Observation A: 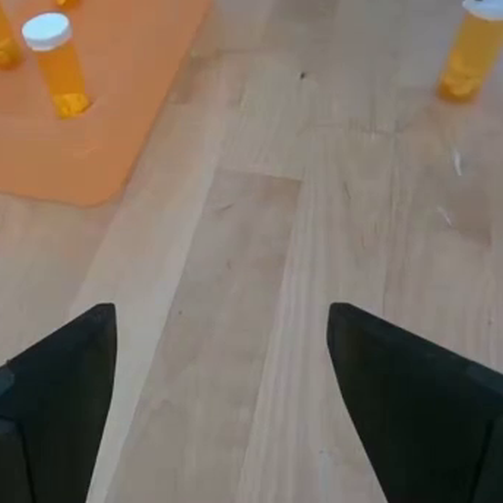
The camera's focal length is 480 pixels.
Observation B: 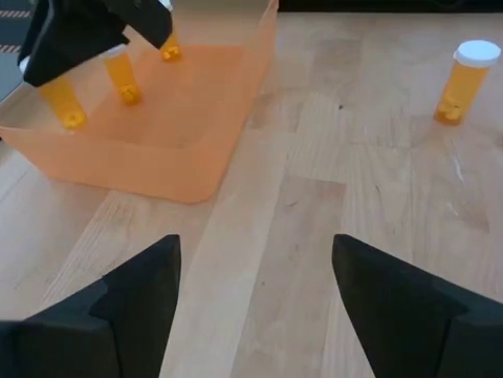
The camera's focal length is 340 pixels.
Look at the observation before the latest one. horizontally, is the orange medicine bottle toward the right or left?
right
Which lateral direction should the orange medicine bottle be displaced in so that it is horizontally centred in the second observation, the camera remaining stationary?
left
